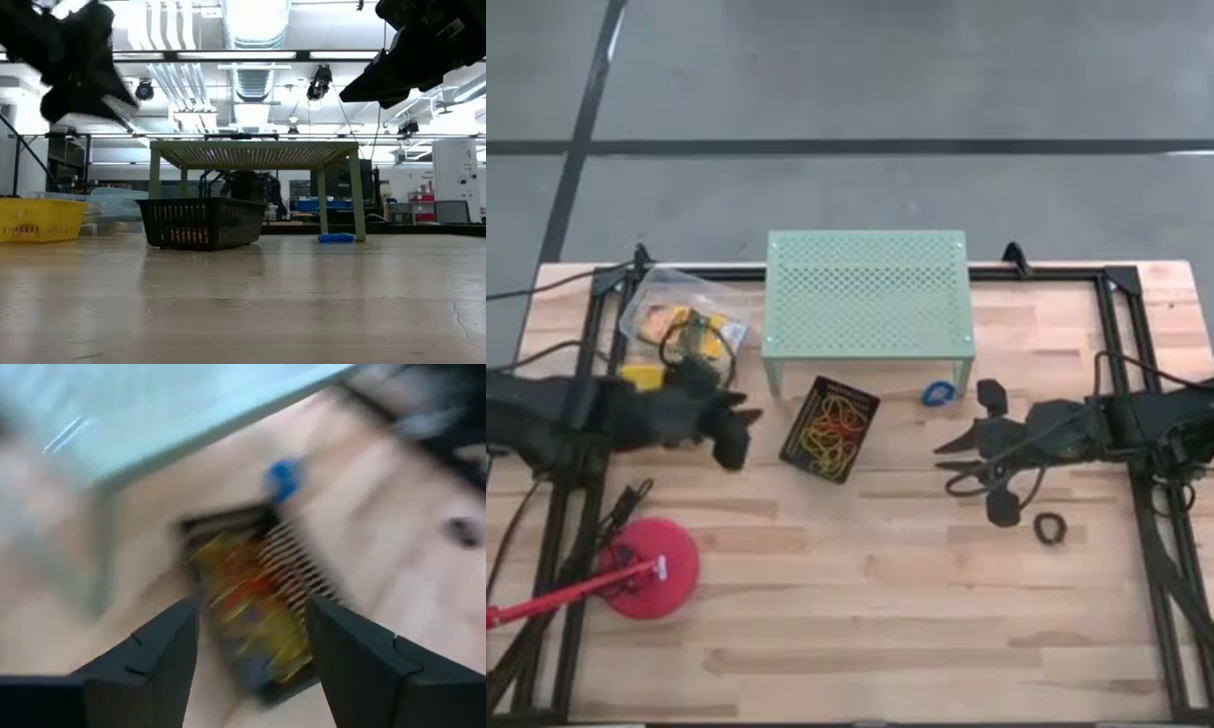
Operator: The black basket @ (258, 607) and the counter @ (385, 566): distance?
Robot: roughly 0.184 meters
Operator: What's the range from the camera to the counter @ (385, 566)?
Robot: roughly 0.389 meters
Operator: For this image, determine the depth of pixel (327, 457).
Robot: roughly 0.480 meters
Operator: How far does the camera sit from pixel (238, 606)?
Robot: roughly 0.282 meters
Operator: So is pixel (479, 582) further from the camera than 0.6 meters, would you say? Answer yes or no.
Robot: no
